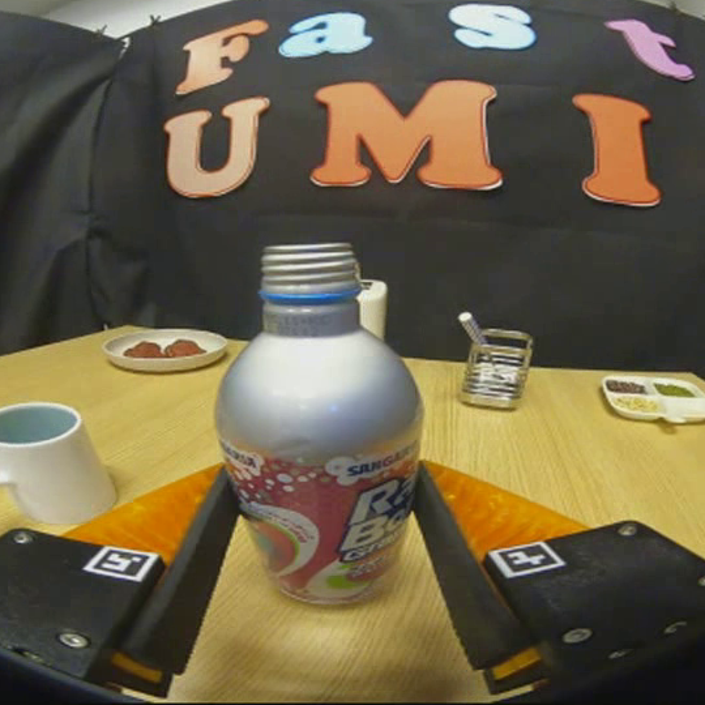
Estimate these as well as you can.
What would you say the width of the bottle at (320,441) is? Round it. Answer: Probably around 2 in.
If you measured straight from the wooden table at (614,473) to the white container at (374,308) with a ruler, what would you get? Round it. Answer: 14 in or so.
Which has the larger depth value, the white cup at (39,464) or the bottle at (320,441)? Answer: I think the white cup.
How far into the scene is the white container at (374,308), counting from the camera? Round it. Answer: The depth is 21 in.
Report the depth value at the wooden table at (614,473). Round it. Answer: About 13 in from the camera.
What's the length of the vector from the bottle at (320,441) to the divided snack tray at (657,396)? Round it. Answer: My estimate is 25 in.
